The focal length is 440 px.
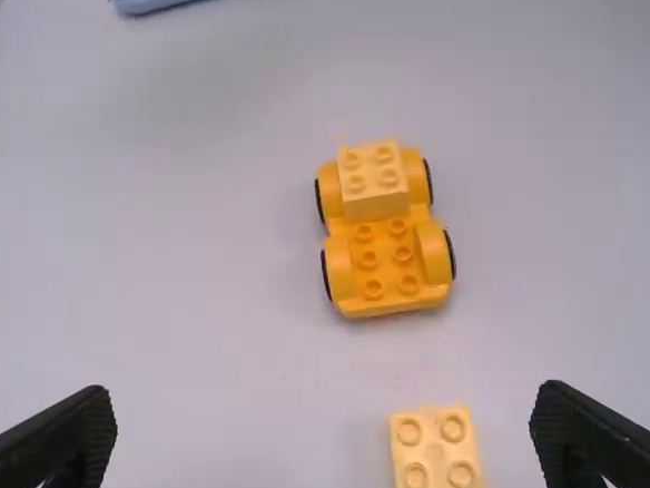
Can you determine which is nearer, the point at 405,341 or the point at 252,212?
the point at 405,341

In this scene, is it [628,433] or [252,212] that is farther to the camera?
[252,212]

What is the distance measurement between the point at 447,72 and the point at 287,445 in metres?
0.261

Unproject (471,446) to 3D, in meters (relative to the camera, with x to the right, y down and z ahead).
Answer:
(0.052, 0.072, 0.153)

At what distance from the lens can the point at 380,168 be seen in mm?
216

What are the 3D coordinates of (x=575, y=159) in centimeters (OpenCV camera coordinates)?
(14.2, -4.7, 24.5)

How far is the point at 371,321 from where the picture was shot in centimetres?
21.4

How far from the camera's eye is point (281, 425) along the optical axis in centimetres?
19.5

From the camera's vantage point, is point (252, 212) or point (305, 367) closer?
point (305, 367)

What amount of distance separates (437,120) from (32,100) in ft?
1.192

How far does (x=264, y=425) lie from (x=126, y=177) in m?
0.207

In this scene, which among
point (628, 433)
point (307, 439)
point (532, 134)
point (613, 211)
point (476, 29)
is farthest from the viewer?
point (476, 29)

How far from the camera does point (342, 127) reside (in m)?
0.296

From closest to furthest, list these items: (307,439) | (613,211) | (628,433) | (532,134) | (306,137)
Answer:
(628,433), (307,439), (613,211), (532,134), (306,137)

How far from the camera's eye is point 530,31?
1.032 ft

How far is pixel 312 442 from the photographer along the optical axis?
0.188 meters

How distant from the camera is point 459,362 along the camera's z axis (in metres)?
0.195

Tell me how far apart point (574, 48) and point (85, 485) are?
35.3 centimetres

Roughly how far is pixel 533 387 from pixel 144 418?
0.592 feet

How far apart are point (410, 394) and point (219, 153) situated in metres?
0.205

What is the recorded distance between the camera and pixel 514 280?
0.212 m

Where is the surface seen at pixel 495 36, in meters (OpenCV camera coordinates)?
(0.125, -0.152, 0.319)

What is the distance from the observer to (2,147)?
1.190ft
